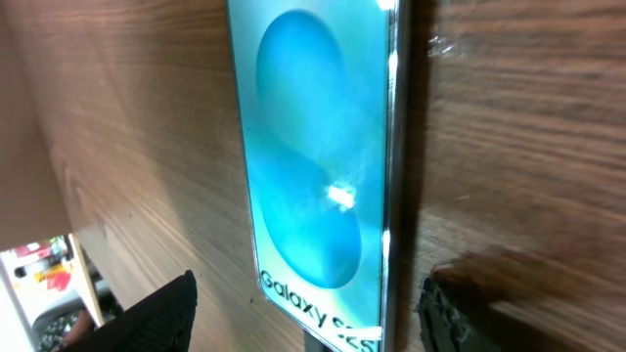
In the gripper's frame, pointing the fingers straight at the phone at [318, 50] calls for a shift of 0.1 in to the right and 2.6 in up.
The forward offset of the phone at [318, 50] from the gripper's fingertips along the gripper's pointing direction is 0.9 in.
